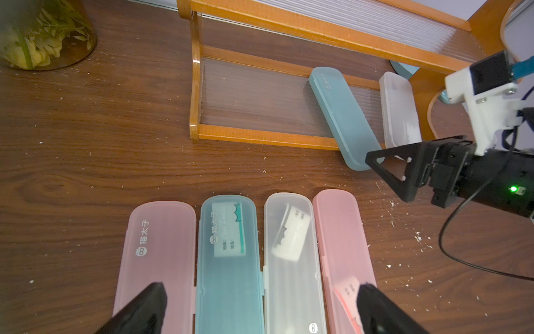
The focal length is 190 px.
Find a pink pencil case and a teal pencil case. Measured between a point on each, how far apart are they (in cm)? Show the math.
Pink pencil case: pixel (343, 251), depth ≈ 27.0 cm
Teal pencil case: pixel (229, 274), depth ≈ 22.4 cm
Difference across the image ≈ 15.6 cm
Depth difference = 27.0 - 22.4 = 4.6 cm
Straight-line distance = √(difference across the image² + depth difference²) = √(15.6² + 4.6²) = 16.3 cm
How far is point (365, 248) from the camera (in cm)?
28.0
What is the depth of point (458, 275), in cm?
33.6
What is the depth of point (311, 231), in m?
0.27
